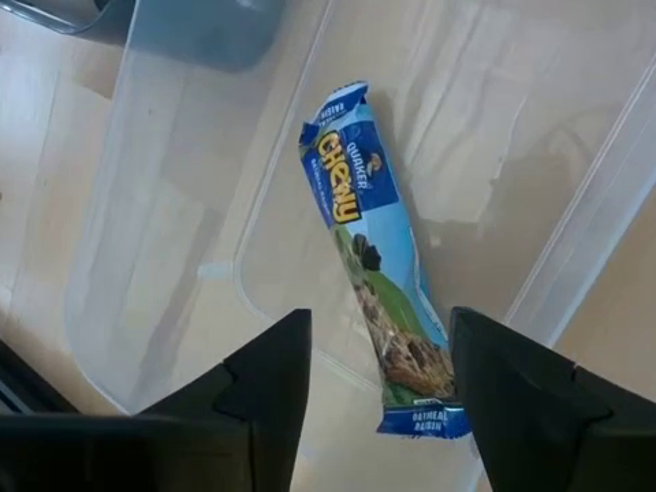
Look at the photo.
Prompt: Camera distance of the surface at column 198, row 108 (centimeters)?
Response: ~21.5 cm

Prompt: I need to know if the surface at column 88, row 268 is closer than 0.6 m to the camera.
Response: yes

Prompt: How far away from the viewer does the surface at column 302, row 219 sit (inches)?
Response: ~7.8 in

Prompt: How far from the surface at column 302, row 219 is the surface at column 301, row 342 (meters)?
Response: ~0.112 m

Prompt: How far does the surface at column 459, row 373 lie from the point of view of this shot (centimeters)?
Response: ~9.4 cm

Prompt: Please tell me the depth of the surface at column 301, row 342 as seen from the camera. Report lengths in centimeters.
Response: ~9.0 cm

